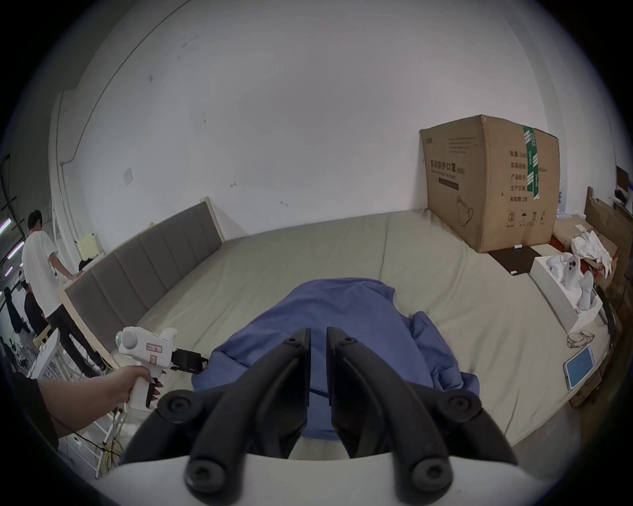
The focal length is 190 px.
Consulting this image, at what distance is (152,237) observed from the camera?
76.4cm

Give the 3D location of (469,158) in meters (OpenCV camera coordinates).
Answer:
(0.563, -0.347, 0.477)

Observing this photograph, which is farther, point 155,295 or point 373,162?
point 373,162

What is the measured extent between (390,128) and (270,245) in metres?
0.973

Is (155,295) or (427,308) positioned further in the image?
(155,295)

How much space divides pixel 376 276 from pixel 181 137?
1657 millimetres

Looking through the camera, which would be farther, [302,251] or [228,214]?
[228,214]

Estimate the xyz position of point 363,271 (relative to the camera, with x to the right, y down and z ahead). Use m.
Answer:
(0.158, 0.063, 0.616)

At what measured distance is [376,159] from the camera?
0.983 metres

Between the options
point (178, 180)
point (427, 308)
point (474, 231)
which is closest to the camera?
point (427, 308)

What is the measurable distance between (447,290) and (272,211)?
1121mm

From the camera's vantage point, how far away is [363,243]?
79.9 cm

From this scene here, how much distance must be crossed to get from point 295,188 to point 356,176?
1.278 ft

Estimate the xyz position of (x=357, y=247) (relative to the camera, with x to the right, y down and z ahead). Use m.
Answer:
(0.175, -0.026, 0.780)

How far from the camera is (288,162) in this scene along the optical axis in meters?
1.067

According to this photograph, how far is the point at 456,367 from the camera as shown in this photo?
22.5cm

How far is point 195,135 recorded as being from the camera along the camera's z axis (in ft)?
3.357

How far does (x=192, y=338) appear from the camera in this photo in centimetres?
47.8

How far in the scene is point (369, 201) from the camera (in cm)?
111.1

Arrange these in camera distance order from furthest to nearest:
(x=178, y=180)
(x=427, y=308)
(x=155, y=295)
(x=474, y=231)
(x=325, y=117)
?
(x=178, y=180), (x=325, y=117), (x=155, y=295), (x=474, y=231), (x=427, y=308)

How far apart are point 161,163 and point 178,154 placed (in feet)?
0.842

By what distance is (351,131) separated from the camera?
922mm

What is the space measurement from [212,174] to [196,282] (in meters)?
0.820
